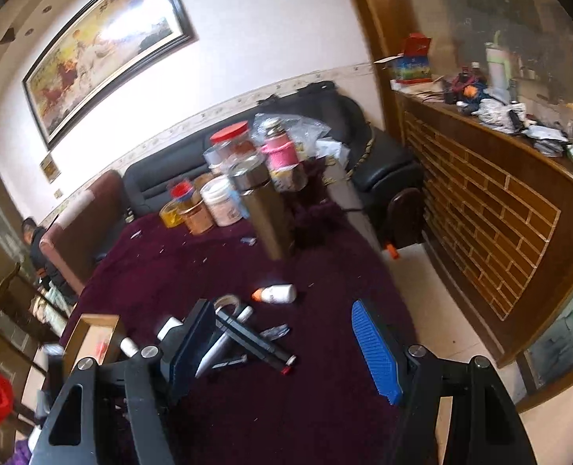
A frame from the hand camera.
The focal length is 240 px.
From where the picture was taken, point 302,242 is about 458 mm away.
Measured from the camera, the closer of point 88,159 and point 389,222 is point 389,222.
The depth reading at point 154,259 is 590 mm.
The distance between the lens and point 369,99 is 1507 mm.
